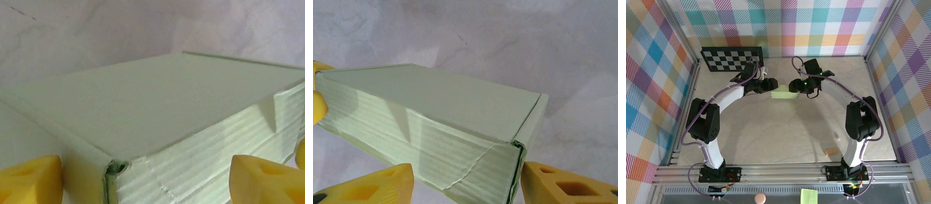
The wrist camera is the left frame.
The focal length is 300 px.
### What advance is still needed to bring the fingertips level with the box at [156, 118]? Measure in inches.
0.8 in

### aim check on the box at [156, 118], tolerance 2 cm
yes

